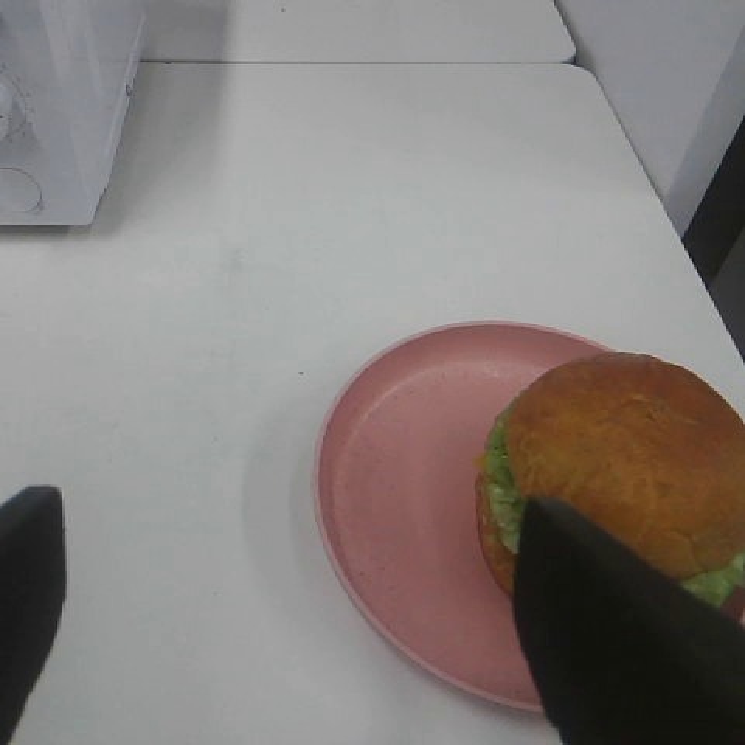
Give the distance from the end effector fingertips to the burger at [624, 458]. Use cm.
22.0 cm

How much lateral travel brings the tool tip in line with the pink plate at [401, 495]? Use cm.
5.6 cm to the right

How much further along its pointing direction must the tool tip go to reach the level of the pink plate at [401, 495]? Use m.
0.236 m

